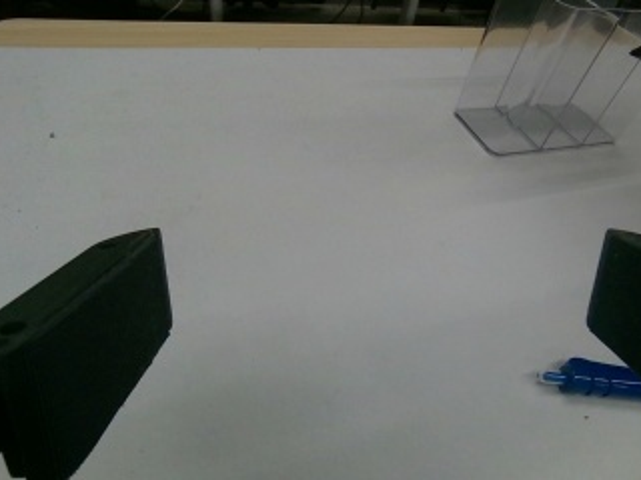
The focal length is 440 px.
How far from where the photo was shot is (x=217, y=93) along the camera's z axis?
1.015ft

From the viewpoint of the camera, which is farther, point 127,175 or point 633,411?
point 127,175

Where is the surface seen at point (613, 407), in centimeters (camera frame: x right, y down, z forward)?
(12.9, 7.3, 18.1)

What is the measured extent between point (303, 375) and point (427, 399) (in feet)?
0.17

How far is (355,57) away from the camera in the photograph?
1.226 ft

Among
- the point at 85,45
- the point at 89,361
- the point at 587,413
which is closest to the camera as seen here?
the point at 89,361

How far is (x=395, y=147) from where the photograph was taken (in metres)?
0.29

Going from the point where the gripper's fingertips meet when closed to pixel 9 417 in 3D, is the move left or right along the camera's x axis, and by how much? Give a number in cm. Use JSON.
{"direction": "left", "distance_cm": 5.6}

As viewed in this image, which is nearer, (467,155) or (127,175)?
(127,175)

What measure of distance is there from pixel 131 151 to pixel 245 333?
5.44 inches

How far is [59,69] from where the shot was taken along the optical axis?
305 millimetres

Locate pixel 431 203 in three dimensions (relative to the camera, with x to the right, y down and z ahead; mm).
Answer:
(67, -22, 258)

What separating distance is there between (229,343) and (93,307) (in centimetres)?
12.1

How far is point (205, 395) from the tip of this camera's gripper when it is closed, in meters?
0.10

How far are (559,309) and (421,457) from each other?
0.11 meters

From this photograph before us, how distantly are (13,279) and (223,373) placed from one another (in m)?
0.10

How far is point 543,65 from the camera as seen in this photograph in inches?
10.96

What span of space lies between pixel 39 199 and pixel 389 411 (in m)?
0.20

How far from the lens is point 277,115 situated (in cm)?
30.0

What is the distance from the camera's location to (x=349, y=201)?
0.820 ft

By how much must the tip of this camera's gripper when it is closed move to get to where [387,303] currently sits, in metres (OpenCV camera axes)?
(0.014, 0.022, 0.093)

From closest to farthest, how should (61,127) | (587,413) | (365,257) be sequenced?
(587,413), (365,257), (61,127)

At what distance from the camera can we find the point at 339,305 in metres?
0.20

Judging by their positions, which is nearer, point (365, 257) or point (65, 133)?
point (365, 257)

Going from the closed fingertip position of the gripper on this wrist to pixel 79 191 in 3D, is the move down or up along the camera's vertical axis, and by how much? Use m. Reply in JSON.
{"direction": "up", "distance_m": 0.033}

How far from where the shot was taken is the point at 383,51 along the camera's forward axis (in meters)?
0.39

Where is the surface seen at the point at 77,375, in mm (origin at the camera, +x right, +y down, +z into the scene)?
(-34, 19, 64)
